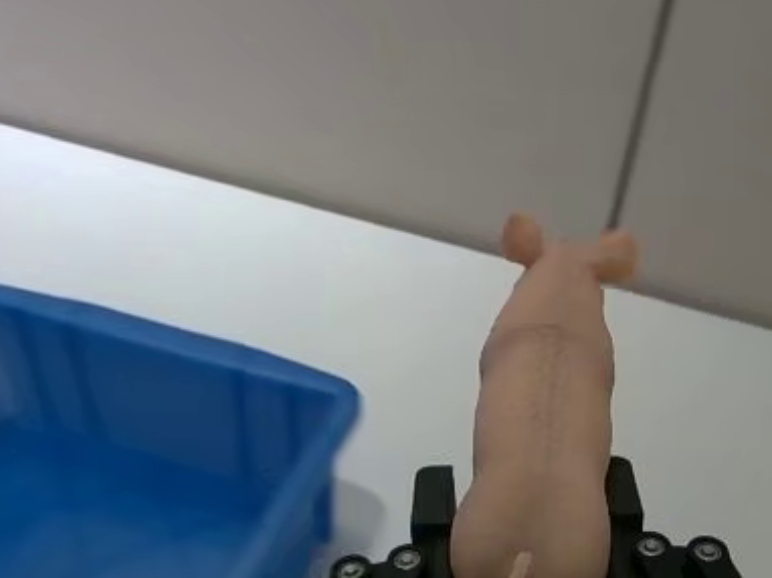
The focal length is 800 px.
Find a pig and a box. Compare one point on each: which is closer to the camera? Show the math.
Pig: pixel (546, 399), depth ≈ 16.3 cm
Box: pixel (120, 391), depth ≈ 33.6 cm
Compare the depths: 16.3 < 33.6
Answer: pig
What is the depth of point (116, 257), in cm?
47.1
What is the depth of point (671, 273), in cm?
51.2
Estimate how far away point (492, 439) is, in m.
0.162
